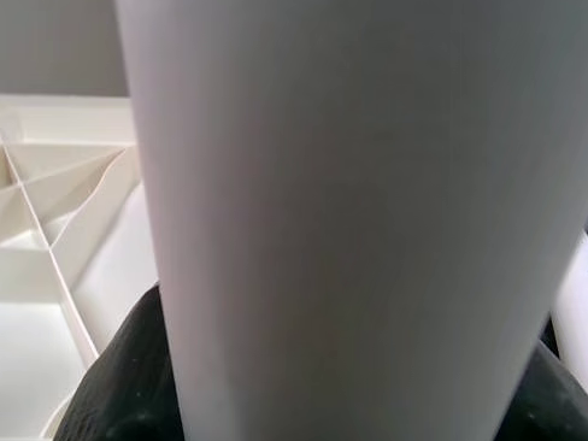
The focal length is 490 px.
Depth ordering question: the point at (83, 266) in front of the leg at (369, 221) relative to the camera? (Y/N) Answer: N.
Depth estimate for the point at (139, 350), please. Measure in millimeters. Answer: The point at (139, 350) sits about 62 mm away.
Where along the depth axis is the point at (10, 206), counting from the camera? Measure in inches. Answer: That's 11.6 in.
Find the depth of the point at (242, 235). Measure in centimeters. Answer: Roughly 5.0 cm from the viewpoint.
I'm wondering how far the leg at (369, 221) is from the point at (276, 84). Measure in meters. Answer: roughly 0.016 m
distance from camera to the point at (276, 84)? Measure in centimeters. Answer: 4.4 cm from the camera.
